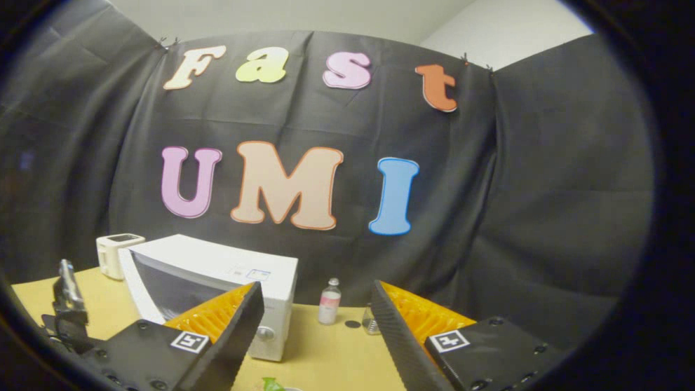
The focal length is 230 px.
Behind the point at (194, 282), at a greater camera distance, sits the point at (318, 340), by 13.6 cm.
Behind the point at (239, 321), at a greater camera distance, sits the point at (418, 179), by 73.1 cm.
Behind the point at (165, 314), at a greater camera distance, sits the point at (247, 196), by 36.6 cm.
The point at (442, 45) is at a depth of 138.2 cm.
